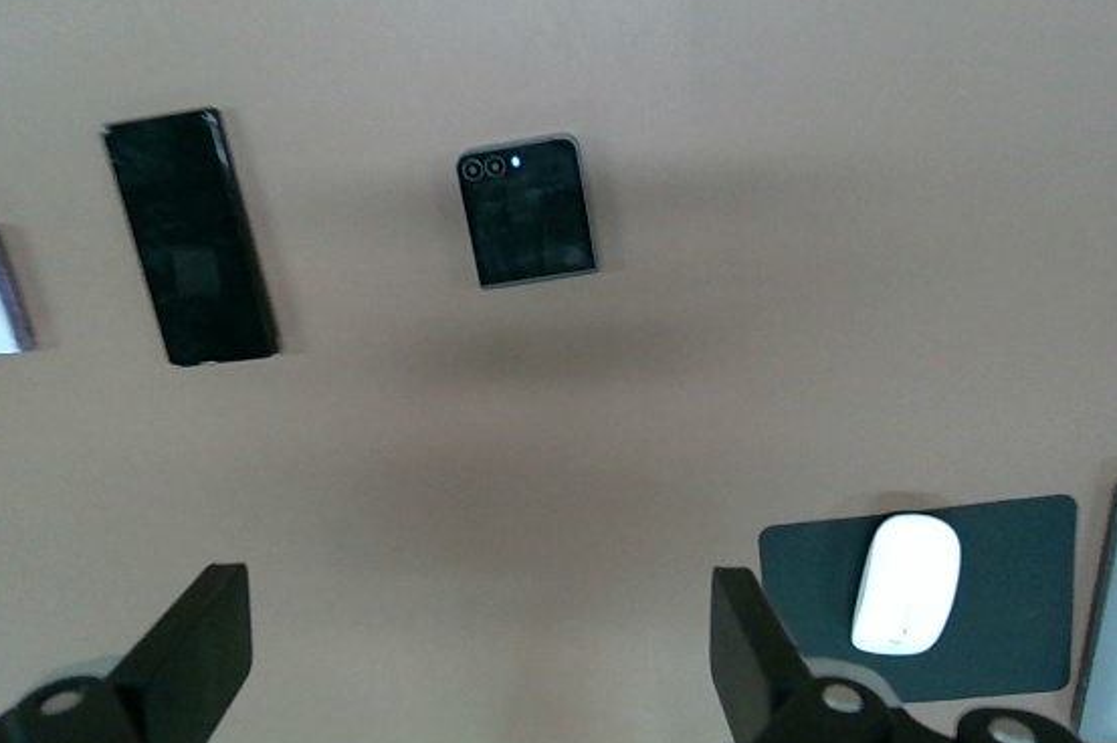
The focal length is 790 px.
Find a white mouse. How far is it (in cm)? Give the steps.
Position in the image: (905, 584)
Edge pixels: (861, 575), (954, 596)
Span in the image = √((954 − 861)² + (596 − 575)²) = 95 px
True span ≈ 6.2 cm
Depth = focal length × true span ÷ span in the image = 790 × 6.2 ÷ 95 = 51.6 cm
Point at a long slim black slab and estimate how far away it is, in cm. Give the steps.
Position in the image: (186, 235)
Edge pixels: (158, 116), (227, 363)
Span in the image = √((227 − 158)² + (363 − 116)²) = 256 px
True span ≈ 15.8 cm
Depth = focal length × true span ÷ span in the image = 790 × 15.8 ÷ 256 = 48.8 cm
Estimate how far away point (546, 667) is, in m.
0.574
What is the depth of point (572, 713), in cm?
58.6
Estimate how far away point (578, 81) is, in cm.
44.5
